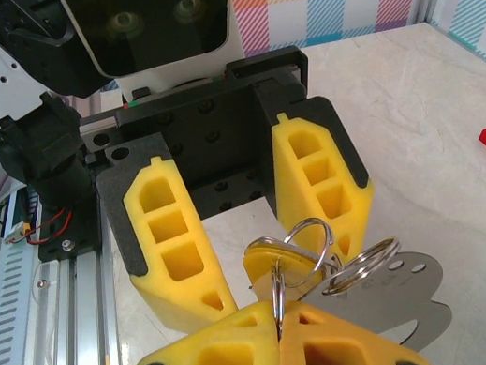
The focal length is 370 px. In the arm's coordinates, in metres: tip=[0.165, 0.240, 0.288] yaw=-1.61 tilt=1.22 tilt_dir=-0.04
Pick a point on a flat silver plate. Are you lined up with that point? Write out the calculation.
Flat silver plate: at (405, 292)
Spot straight below the gripper: below the picture
Error right in the picture ≈ 0.034 m
Error up in the picture ≈ 0.008 m
Picture right, in the arm's axes = (cos(yaw), sin(yaw)) = (cos(-1.61), sin(-1.61)) = (-0.039, -0.999)
Picture up, in the arm's axes = (-sin(yaw), cos(yaw)) = (0.999, -0.039)
Move = error right · picture right + error up · picture up = 0.034 · (-0.039, -0.999) + 0.008 · (0.999, -0.039) = (0.007, -0.034) m
Target = tip + move = (0.165, 0.240) + (0.007, -0.034) = (0.172, 0.206) m
Distance to move = √(0.007² + (-0.034)²) = 0.035 m
Lined up (within 0.02 m)? 0.035 ≥ 0.02, so no
